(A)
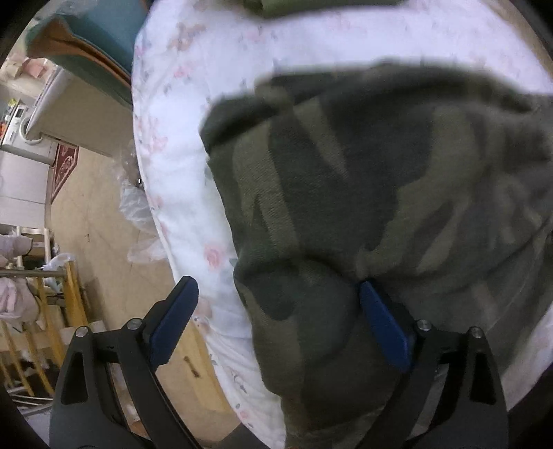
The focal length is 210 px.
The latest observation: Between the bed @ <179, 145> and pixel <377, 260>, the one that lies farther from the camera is the bed @ <179, 145>.
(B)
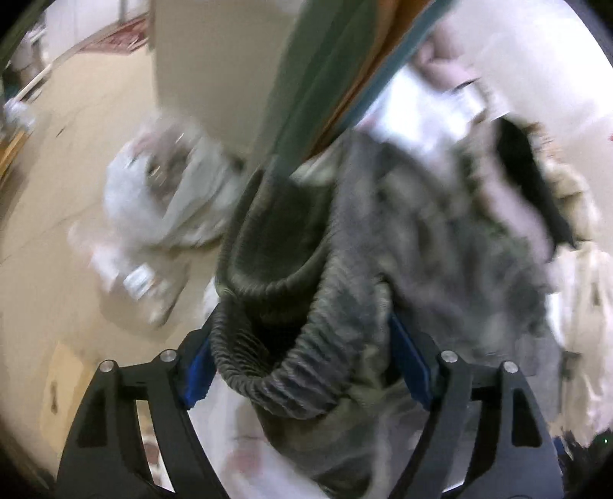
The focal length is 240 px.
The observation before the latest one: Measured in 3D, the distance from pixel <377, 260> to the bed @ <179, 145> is 179 millimeters.
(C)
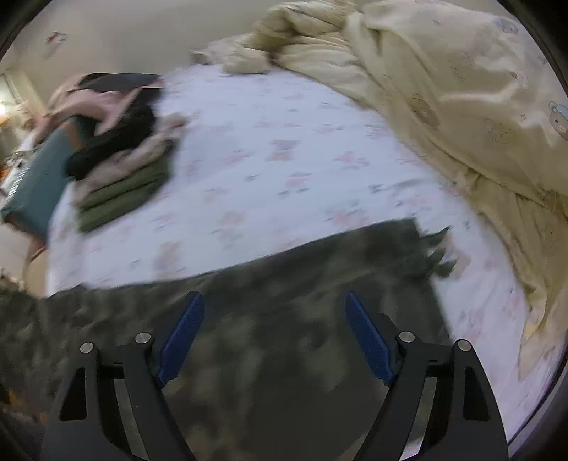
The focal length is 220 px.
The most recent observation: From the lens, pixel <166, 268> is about 292 millimeters away.
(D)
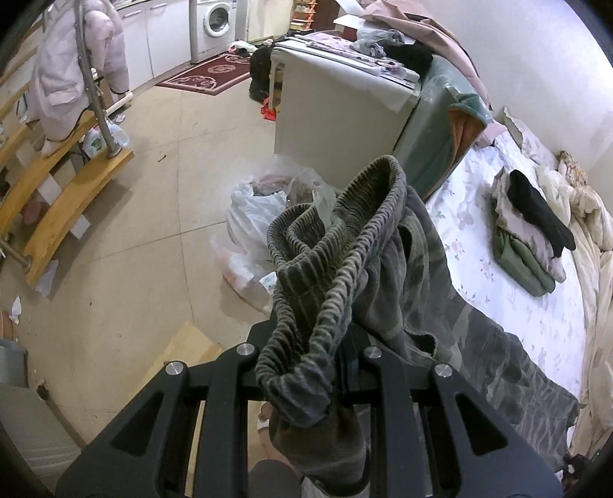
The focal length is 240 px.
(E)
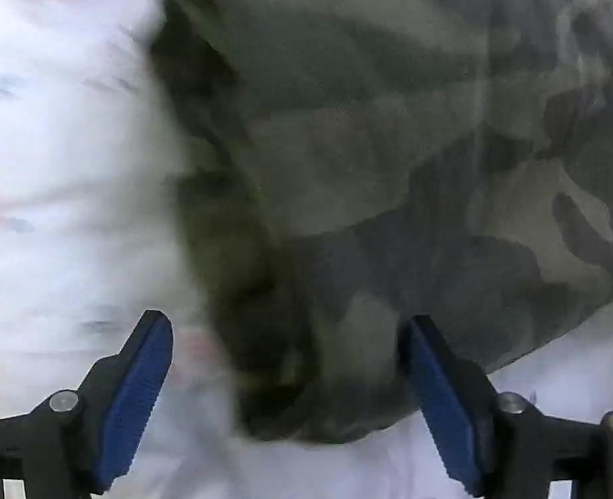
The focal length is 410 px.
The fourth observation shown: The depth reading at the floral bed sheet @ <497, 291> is 347 millimeters.
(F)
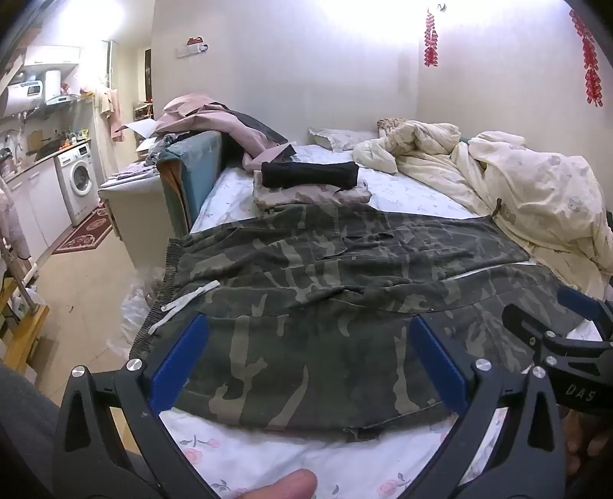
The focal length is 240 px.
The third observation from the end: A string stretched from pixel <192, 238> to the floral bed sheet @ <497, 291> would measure 919 millimeters.
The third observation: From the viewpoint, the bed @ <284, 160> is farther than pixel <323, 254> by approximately 107 millimeters.
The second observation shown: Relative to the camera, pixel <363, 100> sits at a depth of 148 millimeters.
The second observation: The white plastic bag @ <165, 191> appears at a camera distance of 432 millimeters.
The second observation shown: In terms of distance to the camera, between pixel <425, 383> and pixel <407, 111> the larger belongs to pixel <407, 111>.
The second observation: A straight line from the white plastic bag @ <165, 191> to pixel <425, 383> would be 533 millimeters long.
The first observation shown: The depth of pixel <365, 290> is 98 millimeters.
